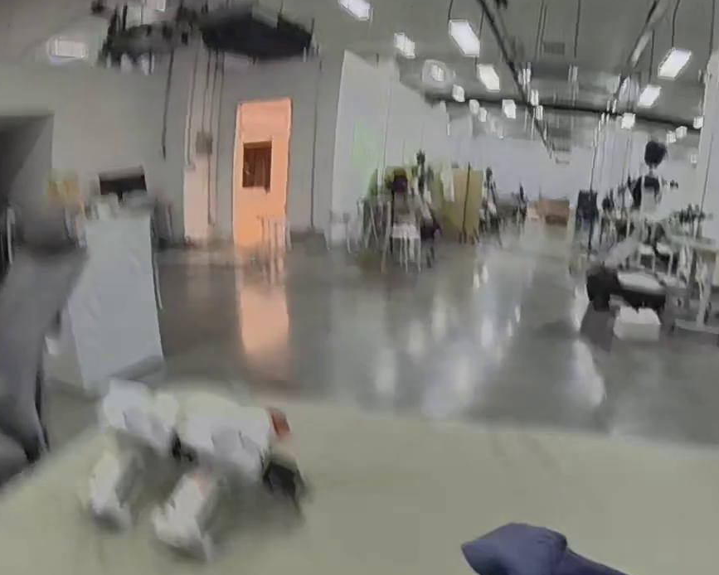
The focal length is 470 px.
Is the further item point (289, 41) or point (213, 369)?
point (289, 41)

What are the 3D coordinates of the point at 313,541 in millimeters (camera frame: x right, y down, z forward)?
(-82, 332, 580)

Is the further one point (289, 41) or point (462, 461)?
point (289, 41)

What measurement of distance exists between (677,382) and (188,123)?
745.8 centimetres

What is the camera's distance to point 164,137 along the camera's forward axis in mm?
7169

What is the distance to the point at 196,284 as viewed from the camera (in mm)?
4945

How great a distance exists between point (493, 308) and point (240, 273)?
3.004 meters

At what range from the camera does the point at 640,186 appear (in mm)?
3295

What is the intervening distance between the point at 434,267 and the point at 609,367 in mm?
3203

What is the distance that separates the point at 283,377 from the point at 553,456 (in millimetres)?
1844

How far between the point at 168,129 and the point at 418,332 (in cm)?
608.0

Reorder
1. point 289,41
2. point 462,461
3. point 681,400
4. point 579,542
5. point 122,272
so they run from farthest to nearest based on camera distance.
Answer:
point 289,41 → point 122,272 → point 681,400 → point 462,461 → point 579,542

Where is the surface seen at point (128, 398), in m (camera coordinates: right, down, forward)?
(-0.376, 0.151, 0.699)

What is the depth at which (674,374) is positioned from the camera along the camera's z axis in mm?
2265

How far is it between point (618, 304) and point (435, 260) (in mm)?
2836

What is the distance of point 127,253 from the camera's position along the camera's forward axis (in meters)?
2.376

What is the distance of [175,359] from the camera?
2.727 meters

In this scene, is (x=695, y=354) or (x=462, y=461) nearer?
(x=462, y=461)

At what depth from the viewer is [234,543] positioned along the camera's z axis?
0.583 metres

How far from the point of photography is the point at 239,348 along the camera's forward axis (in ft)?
9.472

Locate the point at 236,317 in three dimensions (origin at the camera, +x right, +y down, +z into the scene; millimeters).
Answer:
(-947, 199, 3605)

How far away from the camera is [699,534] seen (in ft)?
1.563

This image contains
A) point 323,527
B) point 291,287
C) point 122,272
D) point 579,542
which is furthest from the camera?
point 291,287
